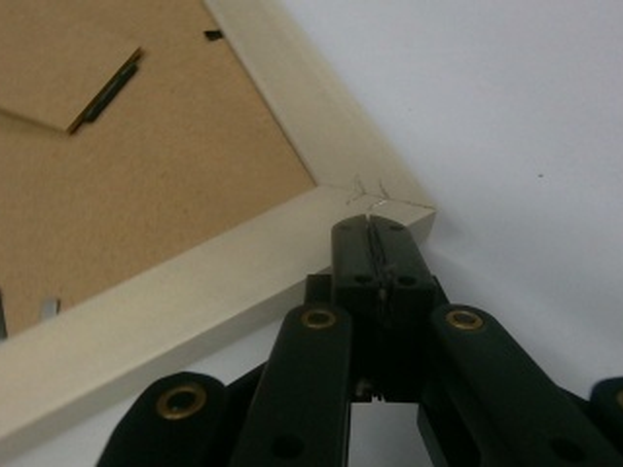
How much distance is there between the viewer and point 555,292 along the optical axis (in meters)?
0.118

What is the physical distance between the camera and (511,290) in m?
0.120

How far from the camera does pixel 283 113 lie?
0.505ft

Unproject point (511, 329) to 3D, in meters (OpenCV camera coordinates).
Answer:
(0.055, 0.027, 0.115)

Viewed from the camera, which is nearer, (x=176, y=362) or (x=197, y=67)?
(x=176, y=362)

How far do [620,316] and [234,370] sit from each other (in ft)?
0.342

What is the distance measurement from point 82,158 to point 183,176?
40mm

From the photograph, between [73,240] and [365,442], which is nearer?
[365,442]

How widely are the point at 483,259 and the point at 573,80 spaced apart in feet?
0.265

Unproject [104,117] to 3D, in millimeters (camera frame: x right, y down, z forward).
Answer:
(-79, -44, 163)

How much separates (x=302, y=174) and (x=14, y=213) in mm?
93

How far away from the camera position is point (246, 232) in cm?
11.9

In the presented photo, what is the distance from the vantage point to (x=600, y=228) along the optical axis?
0.124 metres

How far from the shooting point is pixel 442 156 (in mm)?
141

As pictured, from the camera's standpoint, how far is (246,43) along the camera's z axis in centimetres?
17.5

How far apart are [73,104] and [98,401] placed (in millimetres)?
118

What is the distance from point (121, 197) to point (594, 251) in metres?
0.146

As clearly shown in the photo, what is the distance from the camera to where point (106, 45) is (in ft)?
0.579

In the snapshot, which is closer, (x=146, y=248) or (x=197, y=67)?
(x=146, y=248)

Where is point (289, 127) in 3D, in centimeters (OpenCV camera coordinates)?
(-0.8, -3.7, 14.9)

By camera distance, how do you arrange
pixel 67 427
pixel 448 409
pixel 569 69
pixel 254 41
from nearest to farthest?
pixel 448 409, pixel 67 427, pixel 569 69, pixel 254 41

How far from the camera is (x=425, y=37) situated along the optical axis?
166mm

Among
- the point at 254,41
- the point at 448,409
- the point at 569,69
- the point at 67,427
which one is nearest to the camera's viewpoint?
the point at 448,409
